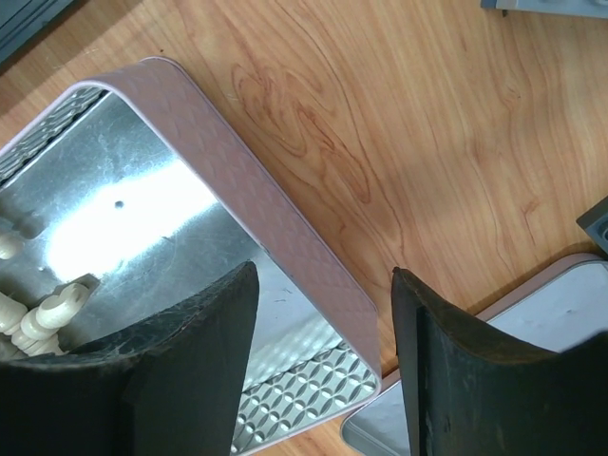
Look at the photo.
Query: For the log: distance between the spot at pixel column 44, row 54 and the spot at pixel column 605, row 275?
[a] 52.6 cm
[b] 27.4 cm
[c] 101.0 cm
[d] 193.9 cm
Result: [b] 27.4 cm
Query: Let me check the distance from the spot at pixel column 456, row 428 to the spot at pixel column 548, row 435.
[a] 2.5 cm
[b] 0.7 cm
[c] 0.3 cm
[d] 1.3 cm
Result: [a] 2.5 cm
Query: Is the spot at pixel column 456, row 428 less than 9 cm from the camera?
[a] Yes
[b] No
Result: [a] Yes
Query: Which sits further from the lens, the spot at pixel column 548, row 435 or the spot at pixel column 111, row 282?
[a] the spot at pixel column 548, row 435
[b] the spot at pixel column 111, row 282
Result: [b] the spot at pixel column 111, row 282
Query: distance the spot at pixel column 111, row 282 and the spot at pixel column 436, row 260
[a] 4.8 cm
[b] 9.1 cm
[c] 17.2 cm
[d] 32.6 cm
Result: [c] 17.2 cm
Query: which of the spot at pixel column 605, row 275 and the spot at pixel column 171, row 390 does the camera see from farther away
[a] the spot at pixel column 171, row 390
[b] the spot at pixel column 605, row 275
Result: [b] the spot at pixel column 605, row 275
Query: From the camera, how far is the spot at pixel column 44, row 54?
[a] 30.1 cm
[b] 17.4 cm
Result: [b] 17.4 cm
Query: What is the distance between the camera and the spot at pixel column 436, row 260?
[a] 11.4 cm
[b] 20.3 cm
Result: [b] 20.3 cm
